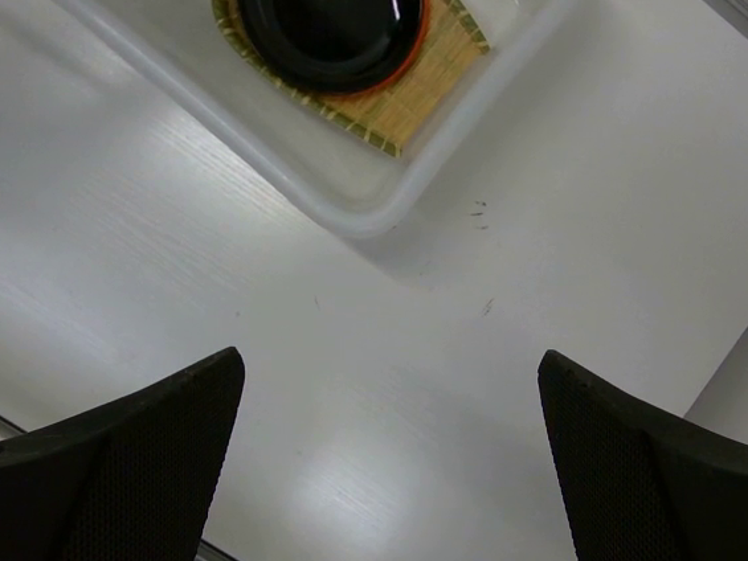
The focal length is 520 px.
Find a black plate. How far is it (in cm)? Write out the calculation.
Position in the image: (332, 35)
Opposite edges: (249, 36), (417, 36)
Size in pixels = 417 - 249 = 168 px
Actual size: about 13.9 cm
Distance = focal length * actual size / size in pixels = 520 * 13.9 / 168 = 43.0 cm
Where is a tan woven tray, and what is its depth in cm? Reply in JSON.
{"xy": [385, 117], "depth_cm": 45.0}
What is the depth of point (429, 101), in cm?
45.2
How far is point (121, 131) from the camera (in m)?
0.456
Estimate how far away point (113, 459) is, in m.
0.085
